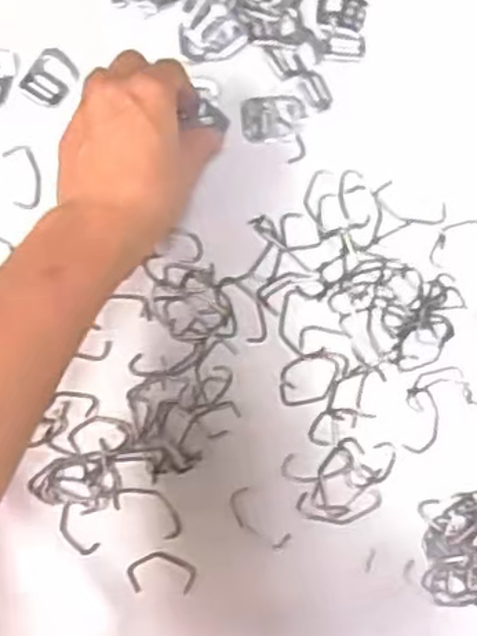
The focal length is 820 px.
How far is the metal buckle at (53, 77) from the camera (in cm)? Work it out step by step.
Edge pixels: (67, 56), (34, 100)
Real size ≈ 3.2 cm
Size in the image = √((67 − 34)² + (100 − 56)²) = 55 px
Depth = focal length × real size / size in the image = 820 × 3.2 / 55 = 47.7 cm
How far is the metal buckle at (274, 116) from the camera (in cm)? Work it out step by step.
Edge pixels: (240, 117), (308, 117)
Real size ≈ 3.9 cm
Size in the image = 308 − 240 = 68 px
Depth = focal length × real size / size in the image = 820 × 3.9 / 68 = 47.0 cm
